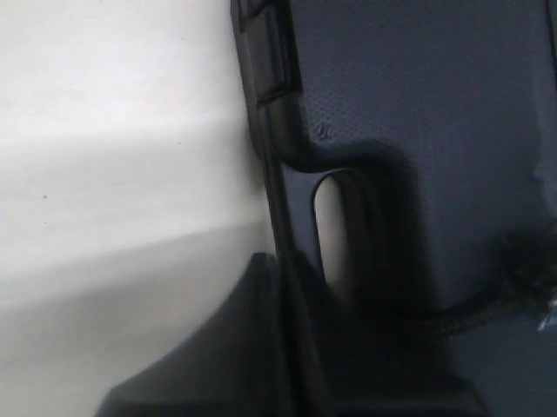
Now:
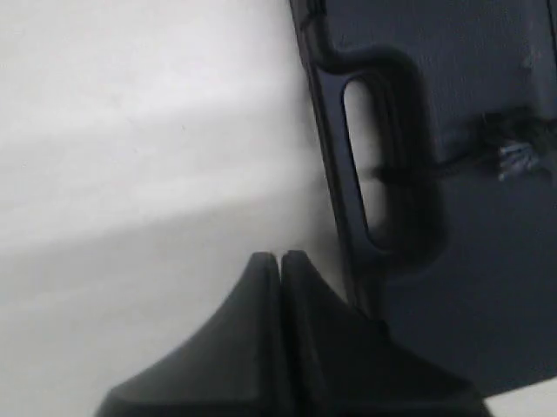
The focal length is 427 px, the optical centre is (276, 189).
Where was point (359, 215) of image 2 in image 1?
hidden
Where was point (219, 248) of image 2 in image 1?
[97, 381]
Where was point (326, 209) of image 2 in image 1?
hidden
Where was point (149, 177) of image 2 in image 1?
out of view
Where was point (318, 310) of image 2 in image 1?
on the gripper
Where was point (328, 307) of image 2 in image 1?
on the gripper
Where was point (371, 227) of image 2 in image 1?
hidden
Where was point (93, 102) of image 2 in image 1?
out of view
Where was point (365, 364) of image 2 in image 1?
on the gripper
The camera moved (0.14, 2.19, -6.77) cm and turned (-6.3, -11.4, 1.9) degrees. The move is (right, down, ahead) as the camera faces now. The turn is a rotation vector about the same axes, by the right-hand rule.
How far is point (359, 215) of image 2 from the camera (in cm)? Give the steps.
In image 1: hidden, so can't triangulate
Estimated depth ≈ 22.1 cm
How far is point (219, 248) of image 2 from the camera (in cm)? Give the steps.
In image 1: (97, 381)
Lens distortion: small
Corrected for the turn = (97, 381) rotated by (6.3, 11.4, -1.9) degrees = (200, 322)
Shift in y = 322 − 248 = 74 px
Pixels from centre = 322 − 189 = 133 px
Depth = (focal length × move down − pixels from centre × move ahead) / shift = (427 × 2.19 − 133 × (-6.77)) / 74 = (935.13 − (-900.41)) / 74 = 1835.54 / 74 = 24.8 cm
